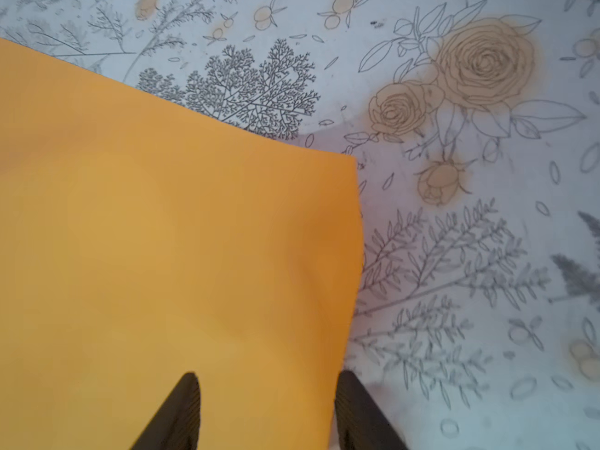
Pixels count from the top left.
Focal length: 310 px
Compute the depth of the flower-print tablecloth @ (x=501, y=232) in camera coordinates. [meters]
About 0.143 m from the camera.

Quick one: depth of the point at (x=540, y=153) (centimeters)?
14.4 cm.

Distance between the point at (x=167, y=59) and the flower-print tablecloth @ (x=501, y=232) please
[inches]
I'd say 8.3 in.

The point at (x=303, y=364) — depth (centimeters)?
It's about 14.8 cm away.

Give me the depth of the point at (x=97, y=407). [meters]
Approximately 0.164 m.

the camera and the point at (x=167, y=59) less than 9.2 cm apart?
no

